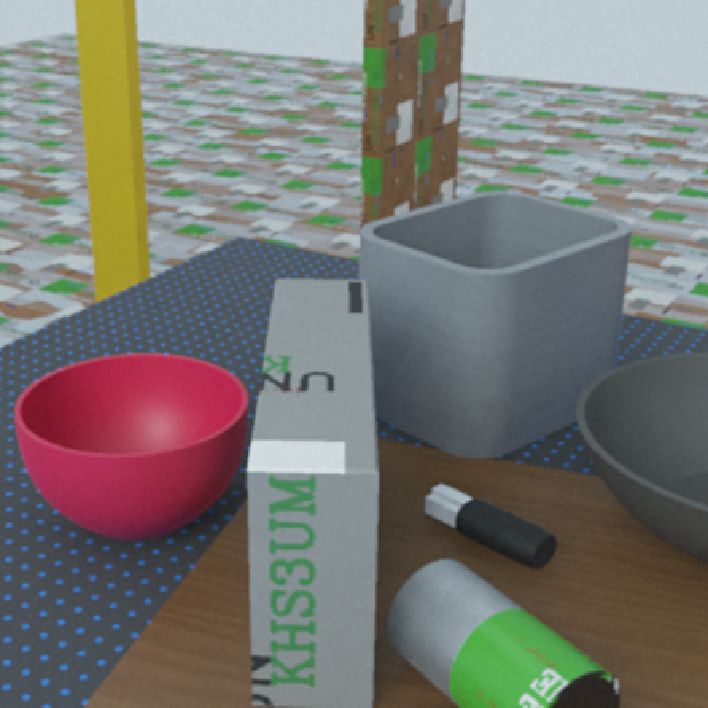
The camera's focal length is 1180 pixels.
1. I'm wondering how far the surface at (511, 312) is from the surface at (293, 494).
approx. 174 millimeters
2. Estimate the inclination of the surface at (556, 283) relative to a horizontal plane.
approx. 90°
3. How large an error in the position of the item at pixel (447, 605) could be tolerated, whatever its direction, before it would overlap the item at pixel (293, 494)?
approx. 4 millimeters
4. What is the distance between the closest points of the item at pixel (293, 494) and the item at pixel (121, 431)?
approx. 9 millimeters
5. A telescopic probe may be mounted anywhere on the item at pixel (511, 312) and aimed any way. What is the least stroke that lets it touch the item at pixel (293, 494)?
approx. 33 millimeters
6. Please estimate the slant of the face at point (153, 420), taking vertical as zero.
approx. 26°
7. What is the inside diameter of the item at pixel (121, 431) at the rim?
approx. 80 millimeters
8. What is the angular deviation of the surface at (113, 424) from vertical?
approx. 26°
